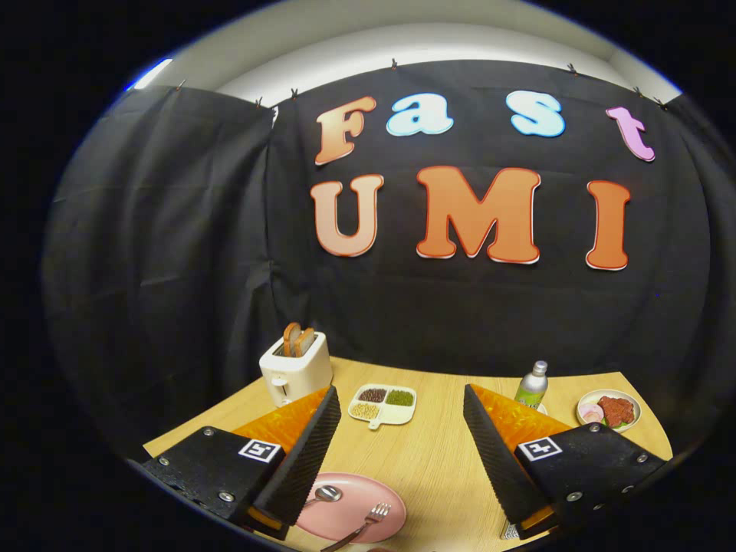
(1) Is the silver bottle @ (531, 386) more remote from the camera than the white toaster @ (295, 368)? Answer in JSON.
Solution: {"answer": false}
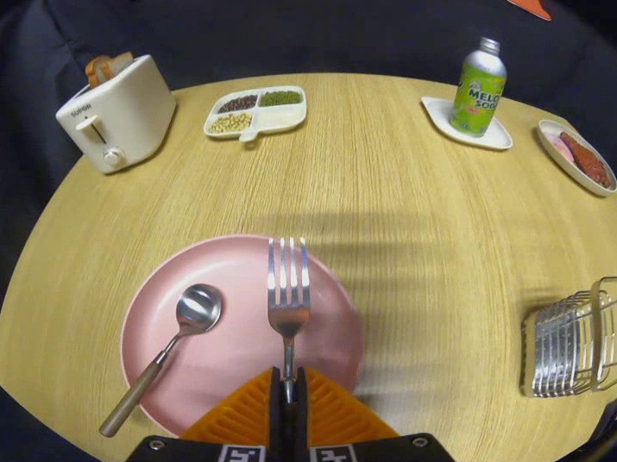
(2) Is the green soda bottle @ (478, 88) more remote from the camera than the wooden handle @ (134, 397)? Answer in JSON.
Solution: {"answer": true}
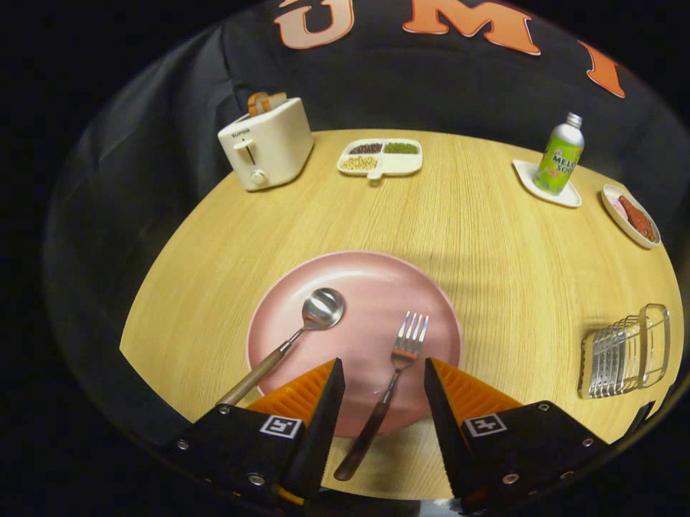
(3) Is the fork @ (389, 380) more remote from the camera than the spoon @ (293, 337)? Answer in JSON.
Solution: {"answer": false}
